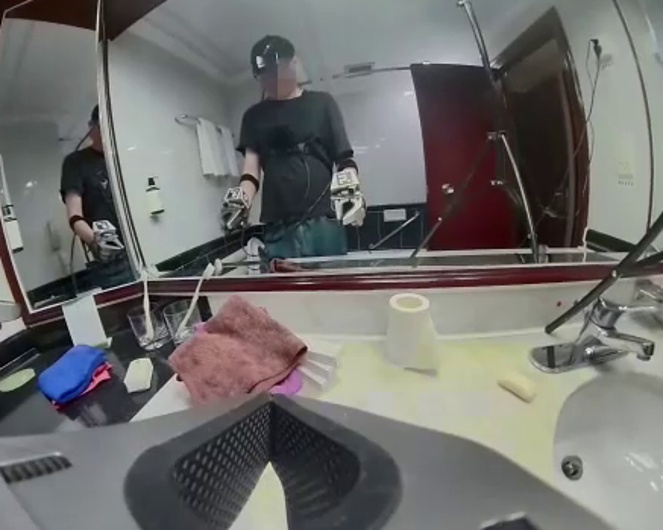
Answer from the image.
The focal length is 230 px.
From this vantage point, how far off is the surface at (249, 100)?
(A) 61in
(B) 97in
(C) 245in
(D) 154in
A
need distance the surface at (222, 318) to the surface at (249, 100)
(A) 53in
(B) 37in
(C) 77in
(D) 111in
C
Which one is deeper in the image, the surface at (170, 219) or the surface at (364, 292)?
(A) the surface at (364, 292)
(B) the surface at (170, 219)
B
